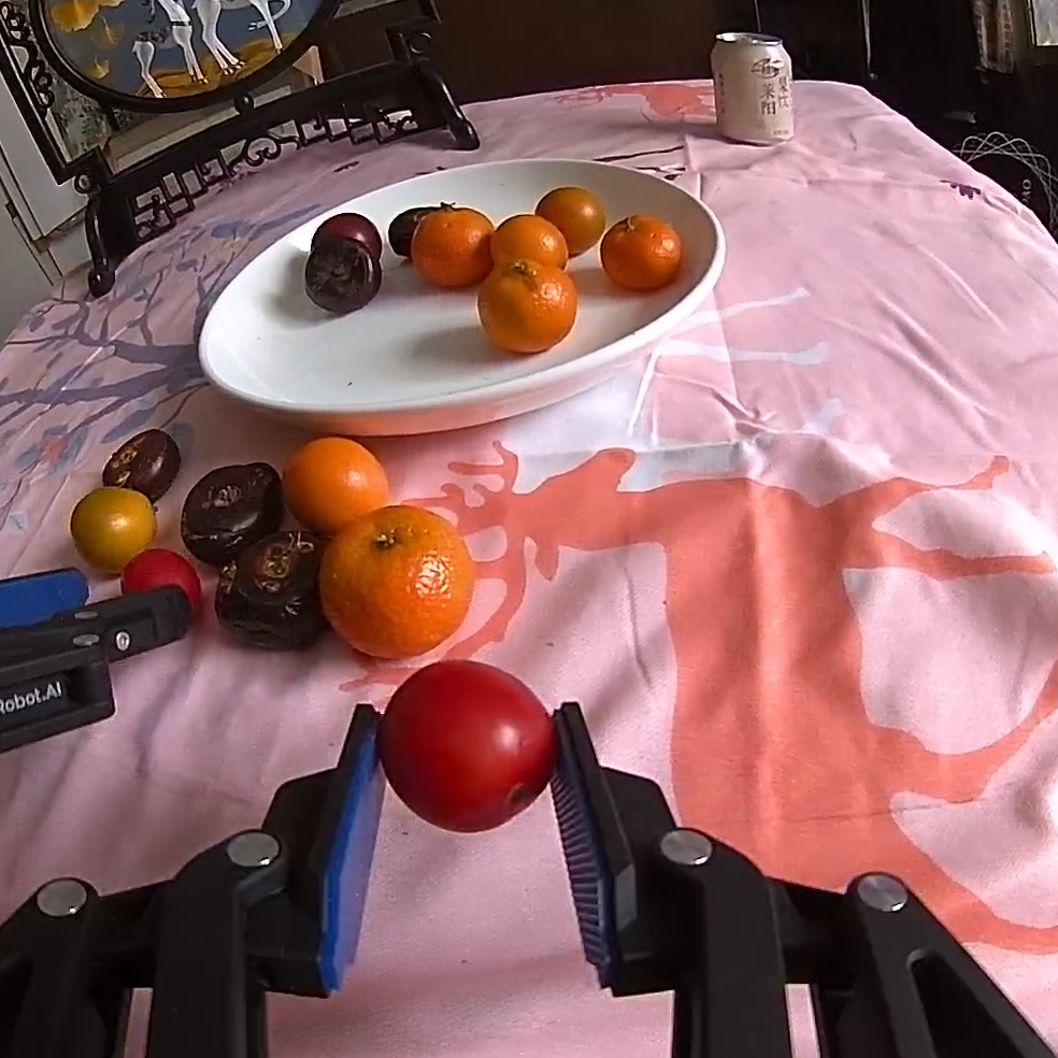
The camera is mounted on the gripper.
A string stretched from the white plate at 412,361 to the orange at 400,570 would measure 139 mm.
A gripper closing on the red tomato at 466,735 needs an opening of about 30 mm.
